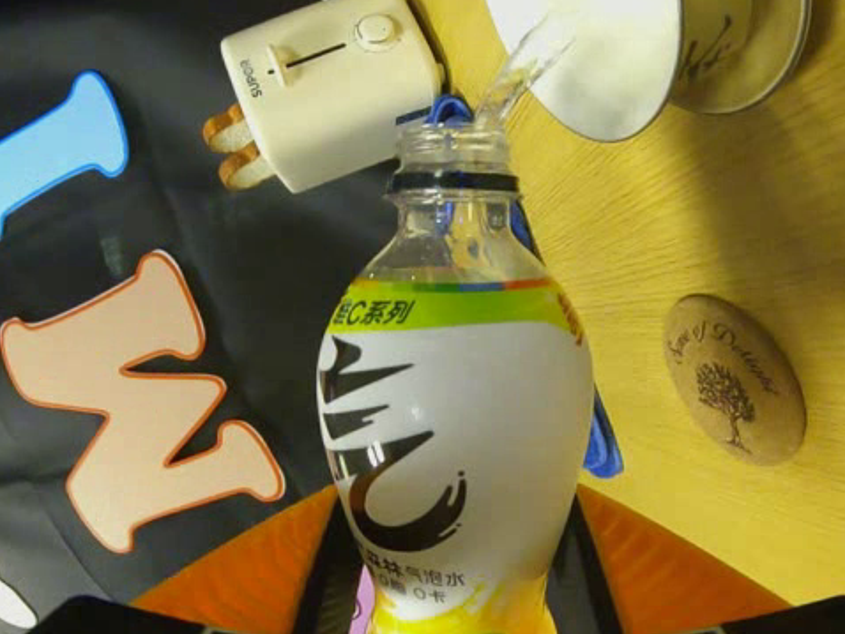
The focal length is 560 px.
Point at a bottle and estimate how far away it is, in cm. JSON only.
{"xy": [451, 378], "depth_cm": 9.6}
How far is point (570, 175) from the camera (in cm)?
31.1
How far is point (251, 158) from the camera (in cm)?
45.3
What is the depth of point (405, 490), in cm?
9.6
